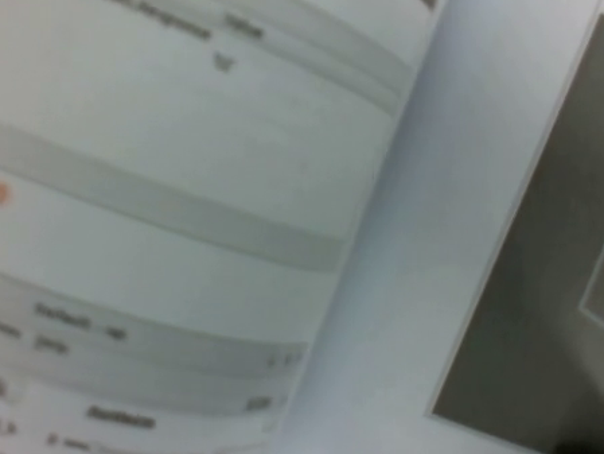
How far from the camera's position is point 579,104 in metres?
0.118

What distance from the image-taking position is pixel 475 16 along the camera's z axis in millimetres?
117

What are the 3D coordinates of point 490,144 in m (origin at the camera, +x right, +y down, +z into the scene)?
(0.027, -0.012, 0.118)

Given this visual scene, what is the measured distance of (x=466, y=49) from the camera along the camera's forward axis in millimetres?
117

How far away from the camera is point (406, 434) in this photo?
4.81 inches

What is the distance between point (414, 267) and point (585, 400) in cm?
3.2

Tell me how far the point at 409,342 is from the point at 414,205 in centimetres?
2.1

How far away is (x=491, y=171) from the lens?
11.9 cm

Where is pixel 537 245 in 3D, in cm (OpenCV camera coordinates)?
(3.4, 0.3, 11.9)

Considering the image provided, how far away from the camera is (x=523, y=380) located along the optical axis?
121 mm

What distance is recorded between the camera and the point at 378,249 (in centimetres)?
12.0

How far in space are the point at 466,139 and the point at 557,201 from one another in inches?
0.63

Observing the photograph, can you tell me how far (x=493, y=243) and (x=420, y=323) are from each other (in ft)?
0.052

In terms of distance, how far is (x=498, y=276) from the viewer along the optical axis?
0.120m

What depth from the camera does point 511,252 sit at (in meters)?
0.120

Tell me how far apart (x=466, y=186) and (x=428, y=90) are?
1.5cm

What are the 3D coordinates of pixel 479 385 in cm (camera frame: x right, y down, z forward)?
(2.7, 2.4, 12.1)
